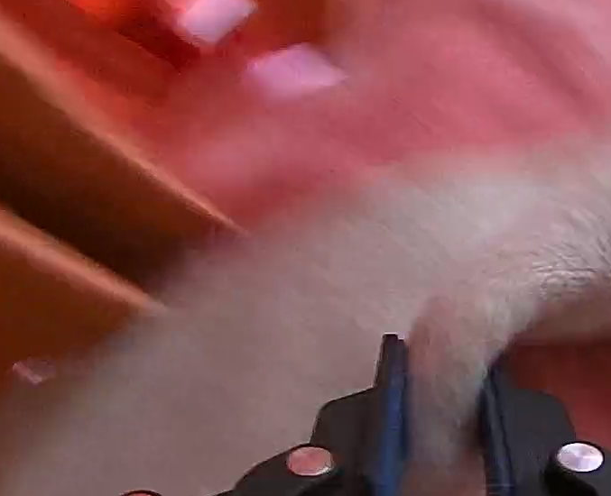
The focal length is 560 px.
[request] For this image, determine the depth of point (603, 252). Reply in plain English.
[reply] The estimated depth of point (603, 252) from the camera is 0.097 m.
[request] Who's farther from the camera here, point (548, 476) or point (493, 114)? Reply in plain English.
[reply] Given point (548, 476) and point (493, 114), the farther one from the lens is point (493, 114).
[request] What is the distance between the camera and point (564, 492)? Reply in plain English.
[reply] The camera is separated from point (564, 492) by 0.064 m.
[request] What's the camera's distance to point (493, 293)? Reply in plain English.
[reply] The camera depth at point (493, 293) is 0.097 m.
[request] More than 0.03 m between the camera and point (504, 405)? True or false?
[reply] True
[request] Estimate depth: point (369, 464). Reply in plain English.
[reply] The distance between the lens and point (369, 464) is 0.074 m.
